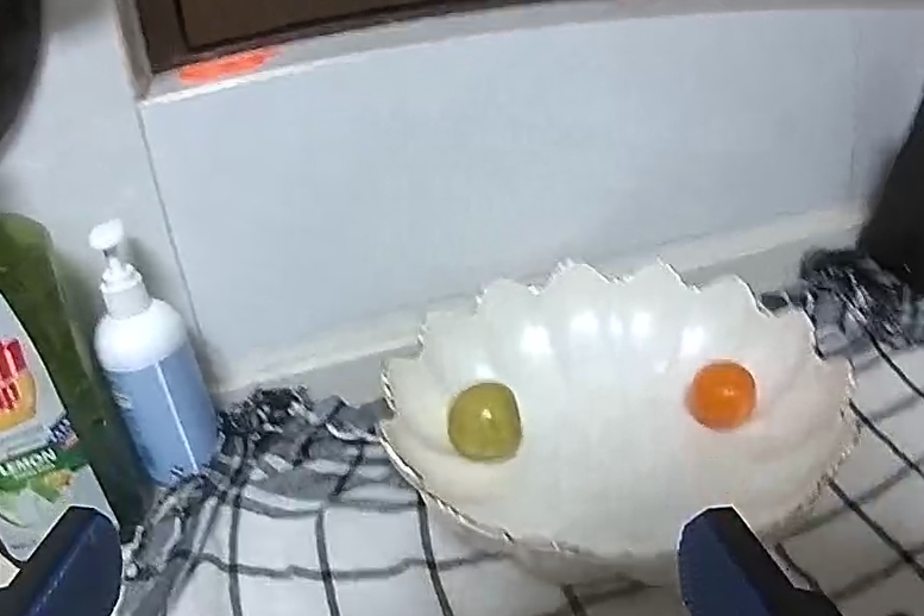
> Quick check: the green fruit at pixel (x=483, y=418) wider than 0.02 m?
yes
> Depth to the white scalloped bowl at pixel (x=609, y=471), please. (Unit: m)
0.43 m
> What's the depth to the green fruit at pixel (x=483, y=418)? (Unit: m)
0.44 m
